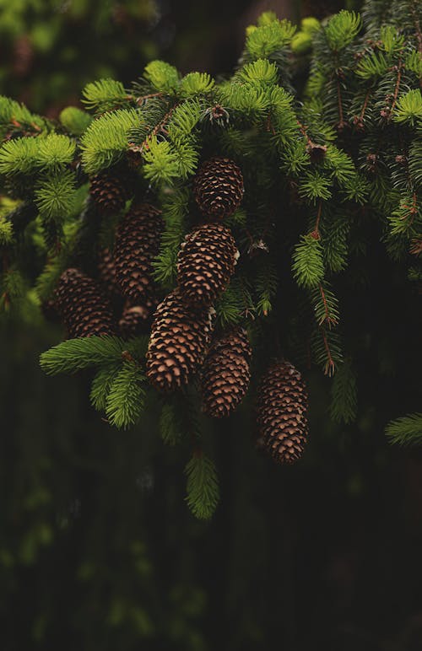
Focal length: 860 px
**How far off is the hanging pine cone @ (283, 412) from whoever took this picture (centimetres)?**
About 90.3 cm.

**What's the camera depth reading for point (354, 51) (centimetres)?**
99.4 cm.

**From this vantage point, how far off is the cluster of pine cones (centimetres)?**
It's roughly 86.8 cm from the lens.

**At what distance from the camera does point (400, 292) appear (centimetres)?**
About 100.0 cm from the camera.

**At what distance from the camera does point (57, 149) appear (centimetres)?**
The depth is 89.4 cm.

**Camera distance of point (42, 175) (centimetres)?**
92.2 cm or so.

